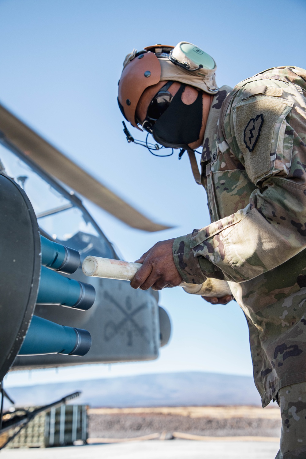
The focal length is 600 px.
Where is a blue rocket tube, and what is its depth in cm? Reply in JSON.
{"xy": [55, 338], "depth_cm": 145.3}
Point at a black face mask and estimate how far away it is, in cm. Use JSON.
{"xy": [179, 122], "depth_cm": 173.3}
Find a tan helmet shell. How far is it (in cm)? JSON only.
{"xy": [157, 75], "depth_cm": 174.9}
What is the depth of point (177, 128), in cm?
174.0
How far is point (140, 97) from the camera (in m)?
1.783
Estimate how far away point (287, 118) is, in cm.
135.4
